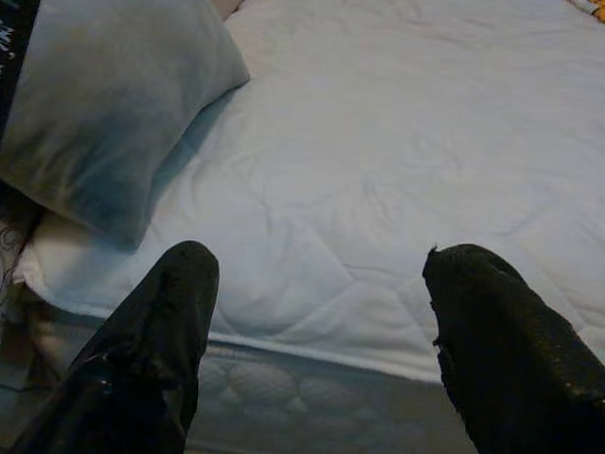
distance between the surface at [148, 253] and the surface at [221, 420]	21.5 centimeters
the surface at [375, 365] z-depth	37.2 centimeters
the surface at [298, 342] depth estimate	38.2 centimeters
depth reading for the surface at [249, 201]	42.9 centimeters
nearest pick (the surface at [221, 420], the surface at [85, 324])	the surface at [85, 324]
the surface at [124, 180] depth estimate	37.0 centimeters
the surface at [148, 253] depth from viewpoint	39.4 centimeters
